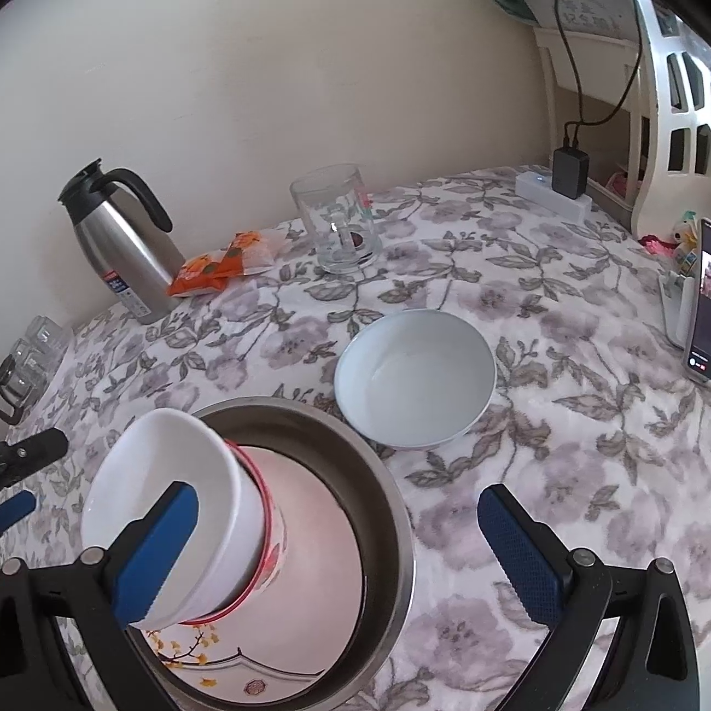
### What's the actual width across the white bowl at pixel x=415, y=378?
11.4 cm.

